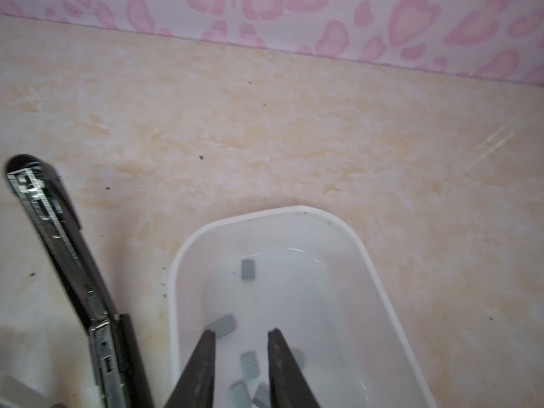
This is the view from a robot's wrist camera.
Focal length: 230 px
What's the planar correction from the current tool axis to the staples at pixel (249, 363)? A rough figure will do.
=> 1 cm right, then 12 cm down
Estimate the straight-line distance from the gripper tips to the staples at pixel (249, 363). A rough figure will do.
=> 14 cm
